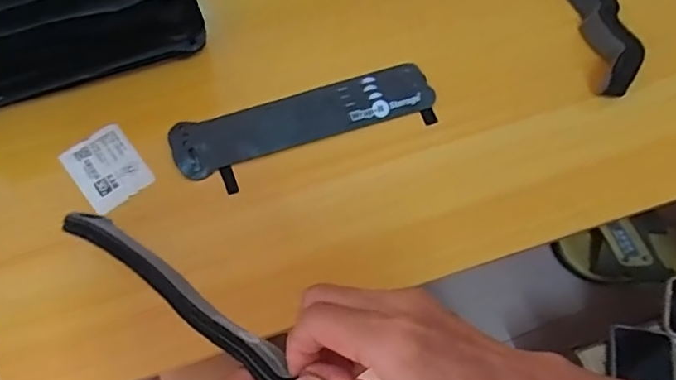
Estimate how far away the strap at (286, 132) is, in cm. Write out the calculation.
Endpoints: (175, 165), (436, 97)
Real size ≈ 20.4 cm
Apparent size = √((436 − 175)² + (165 − 97)²) = 270 px
Focal length ≈ 560 px
Depth = focal length × real size / apparent size = 560 × 20.4 / 270 = 42.3 cm
